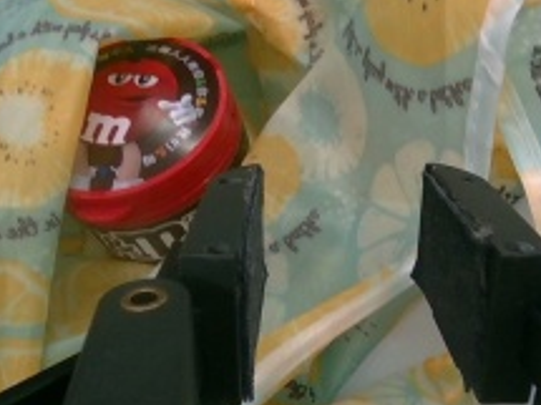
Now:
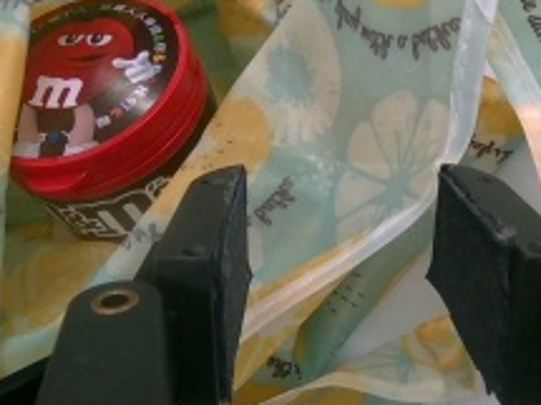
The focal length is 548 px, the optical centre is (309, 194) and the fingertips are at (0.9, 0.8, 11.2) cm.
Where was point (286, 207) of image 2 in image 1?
[311, 237]
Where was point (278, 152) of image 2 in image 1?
[306, 186]
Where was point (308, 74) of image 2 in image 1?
[336, 118]
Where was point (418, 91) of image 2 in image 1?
[436, 141]
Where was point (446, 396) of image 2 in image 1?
out of view
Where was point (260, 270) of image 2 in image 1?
[285, 293]
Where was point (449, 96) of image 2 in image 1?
[463, 148]
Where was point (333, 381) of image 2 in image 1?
out of view
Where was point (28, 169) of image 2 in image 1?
[78, 201]
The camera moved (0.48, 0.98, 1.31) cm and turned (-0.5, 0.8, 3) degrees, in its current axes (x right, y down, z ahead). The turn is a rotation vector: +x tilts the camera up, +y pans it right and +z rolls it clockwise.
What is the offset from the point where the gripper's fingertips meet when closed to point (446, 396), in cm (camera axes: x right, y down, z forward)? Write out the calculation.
Match in image 1: out of view, so can't triangulate
Depth: about 14.8 cm
Right of the camera = (x - centre x) * depth / focal length = (446 - 309) * 14.8 / 548 = 3.7 cm
Down from the camera = (y - centre y) * depth / focal length = (396 - 194) * 14.8 / 548 = 5.5 cm
From the fingertips = (right, down, depth) - fingertips = (3.7, 5.5, 14.8) - (0.9, 0.8, 11.2) = (2.8, 4.7, 3.6) cm
Would the fingertips close on that exact spot? no
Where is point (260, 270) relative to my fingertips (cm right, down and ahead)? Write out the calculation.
Match in image 1: (285, 293)
Lens distortion: small
With the camera's turn undone = (285, 293) rotated by (0.5, -0.8, -3) degrees = (282, 289)
Disparity in x = 282 - 260 = 22 px
Pixels from centre = 282 - 309 = -27 px
Depth = (focal length * move right - pixels from centre * move ahead) / disparity = (548 * 0.48 - (-27) * 1.31) / 22 = (263.04 - (-35.37)) / 22 = 298.41 / 22 = 13.6 cm
Right of the camera = (x - centre x) * depth / focal length = (260 - 309) * 13.6 / 548 = -1.2 cm
Down from the camera = (y - centre y) * depth / focal length = (270 - 194) * 13.6 / 548 = 1.9 cm
From the fingertips = (right, down, depth) - fingertips = (-1.2, 1.9, 13.6) - (0.9, 0.8, 11.2) = (-2.1, 1.1, 2.4) cm
Would the fingertips close on that exact spot? no
